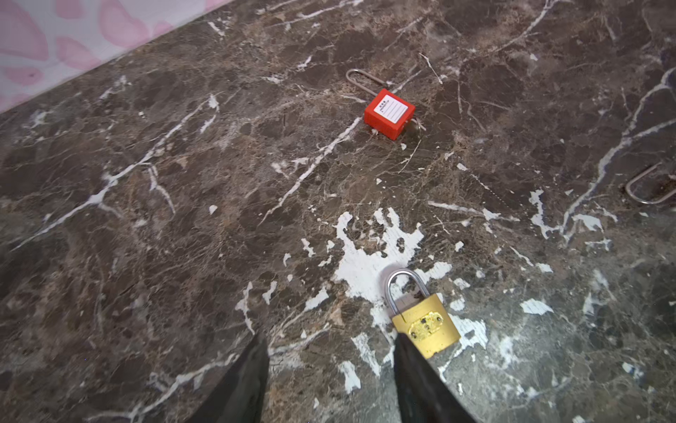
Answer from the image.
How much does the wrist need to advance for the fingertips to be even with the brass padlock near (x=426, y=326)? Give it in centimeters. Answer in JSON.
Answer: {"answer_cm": 8.0}
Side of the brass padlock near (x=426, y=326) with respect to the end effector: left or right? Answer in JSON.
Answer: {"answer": "right"}
